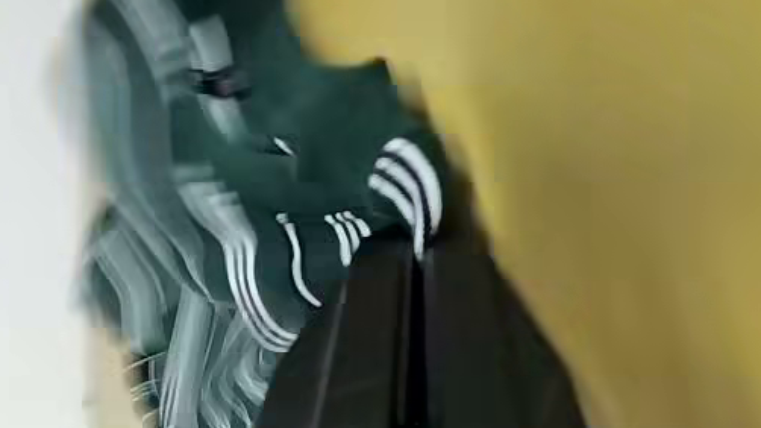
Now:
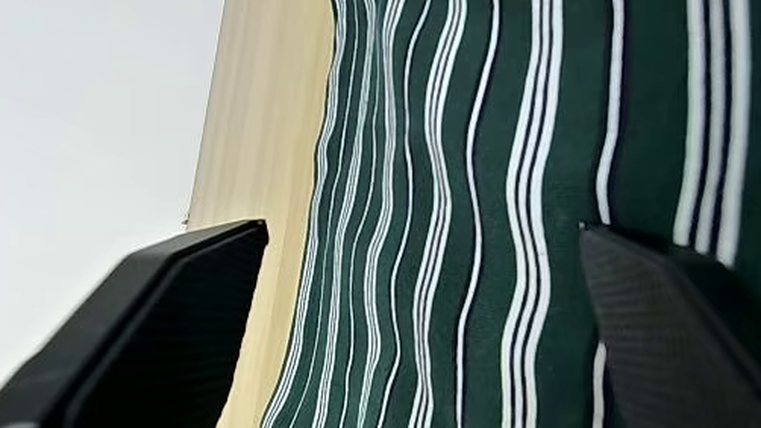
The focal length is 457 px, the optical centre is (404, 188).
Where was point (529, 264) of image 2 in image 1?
moved
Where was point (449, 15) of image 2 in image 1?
moved
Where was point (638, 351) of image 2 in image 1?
on the gripper
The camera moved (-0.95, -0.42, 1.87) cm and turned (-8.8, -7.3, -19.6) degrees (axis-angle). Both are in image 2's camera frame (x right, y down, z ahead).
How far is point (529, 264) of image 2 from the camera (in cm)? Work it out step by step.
Match in image 1: it moved, so can't triangulate
Depth ≈ 11.7 cm
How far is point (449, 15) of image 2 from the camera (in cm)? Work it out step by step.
Match in image 1: it moved, so can't triangulate
Depth ≈ 16.0 cm
